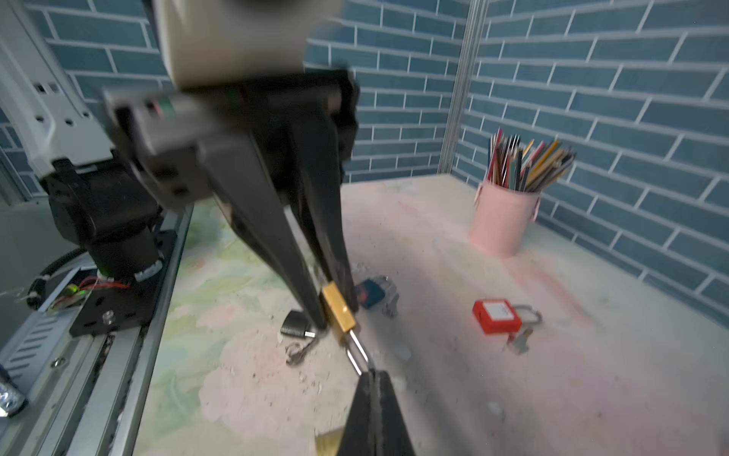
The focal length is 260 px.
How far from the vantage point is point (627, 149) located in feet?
1.507

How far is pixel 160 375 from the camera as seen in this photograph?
10.09 inches

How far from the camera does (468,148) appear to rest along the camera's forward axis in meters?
0.795

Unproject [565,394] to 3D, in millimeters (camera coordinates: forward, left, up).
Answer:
(271, -205, -154)

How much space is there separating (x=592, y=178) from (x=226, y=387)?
0.692 meters

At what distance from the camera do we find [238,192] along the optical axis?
93 millimetres

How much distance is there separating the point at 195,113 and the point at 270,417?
24.0 centimetres

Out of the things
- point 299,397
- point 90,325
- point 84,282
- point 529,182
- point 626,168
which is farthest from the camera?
point 626,168

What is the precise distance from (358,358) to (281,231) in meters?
0.055

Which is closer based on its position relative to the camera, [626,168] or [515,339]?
[515,339]

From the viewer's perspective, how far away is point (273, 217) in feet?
0.322

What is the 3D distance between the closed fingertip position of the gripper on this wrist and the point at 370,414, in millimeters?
22

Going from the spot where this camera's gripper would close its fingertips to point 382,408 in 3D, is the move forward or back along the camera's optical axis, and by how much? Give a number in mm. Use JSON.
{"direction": "back", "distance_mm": 20}

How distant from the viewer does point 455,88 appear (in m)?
0.767

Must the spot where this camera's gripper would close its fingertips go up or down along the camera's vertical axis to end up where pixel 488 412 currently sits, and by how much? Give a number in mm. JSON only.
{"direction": "down", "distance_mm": 108}

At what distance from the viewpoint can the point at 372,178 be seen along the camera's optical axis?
0.800 meters

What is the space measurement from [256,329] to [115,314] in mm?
159

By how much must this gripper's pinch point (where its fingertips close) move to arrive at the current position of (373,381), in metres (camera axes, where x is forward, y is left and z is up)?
(-0.008, -0.002, 0.005)

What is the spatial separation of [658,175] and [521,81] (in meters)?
0.335

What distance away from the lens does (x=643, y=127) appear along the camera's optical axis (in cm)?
43.7

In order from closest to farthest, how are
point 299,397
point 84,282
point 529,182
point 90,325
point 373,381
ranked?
point 373,381
point 299,397
point 90,325
point 84,282
point 529,182

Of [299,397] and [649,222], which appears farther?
[649,222]

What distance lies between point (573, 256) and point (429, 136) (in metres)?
0.508

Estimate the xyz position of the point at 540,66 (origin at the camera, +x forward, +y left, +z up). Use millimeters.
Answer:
(574, -378, 361)

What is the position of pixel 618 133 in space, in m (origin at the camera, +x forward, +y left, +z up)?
(0.468, -0.452, 0.181)

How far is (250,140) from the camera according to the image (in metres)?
0.097

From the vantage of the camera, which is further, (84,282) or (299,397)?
(84,282)
